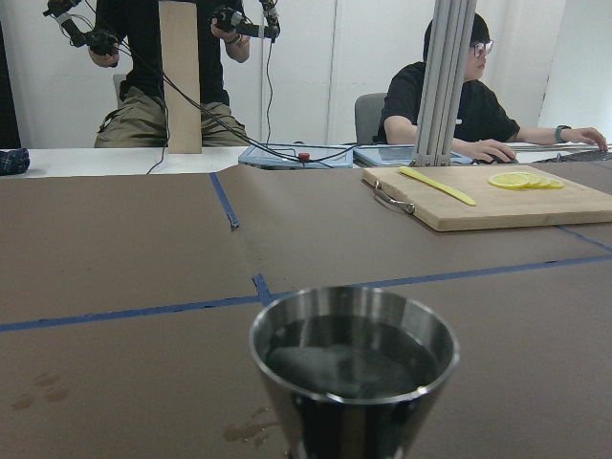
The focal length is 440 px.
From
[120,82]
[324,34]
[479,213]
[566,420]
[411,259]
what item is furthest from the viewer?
[324,34]

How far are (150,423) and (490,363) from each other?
8.73 inches

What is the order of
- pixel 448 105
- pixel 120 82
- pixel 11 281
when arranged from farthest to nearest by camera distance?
pixel 120 82
pixel 448 105
pixel 11 281

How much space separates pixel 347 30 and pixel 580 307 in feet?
8.28

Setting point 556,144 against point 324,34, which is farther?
point 324,34

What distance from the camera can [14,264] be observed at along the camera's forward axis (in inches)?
16.02

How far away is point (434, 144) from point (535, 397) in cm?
58.1

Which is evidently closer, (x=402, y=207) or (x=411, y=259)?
(x=411, y=259)

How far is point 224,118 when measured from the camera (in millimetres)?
1612

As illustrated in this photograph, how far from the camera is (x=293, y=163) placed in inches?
43.88

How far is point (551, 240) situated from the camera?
0.52 metres

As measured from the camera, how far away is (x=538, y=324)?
0.36 m

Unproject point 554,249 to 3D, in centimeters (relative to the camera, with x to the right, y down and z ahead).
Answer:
(27.9, 1.9, 50.0)

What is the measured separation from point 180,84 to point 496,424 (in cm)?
118.0

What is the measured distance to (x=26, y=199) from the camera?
567 millimetres

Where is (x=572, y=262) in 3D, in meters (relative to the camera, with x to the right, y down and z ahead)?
(0.281, 0.032, 0.470)

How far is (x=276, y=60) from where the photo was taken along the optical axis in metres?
2.52

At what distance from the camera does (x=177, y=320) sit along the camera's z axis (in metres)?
0.34

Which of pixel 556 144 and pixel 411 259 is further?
pixel 556 144

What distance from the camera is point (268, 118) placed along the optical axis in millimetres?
2632

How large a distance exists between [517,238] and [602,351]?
217 millimetres

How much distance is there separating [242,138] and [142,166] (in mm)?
513

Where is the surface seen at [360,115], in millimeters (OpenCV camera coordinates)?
(236, -515, 1960)
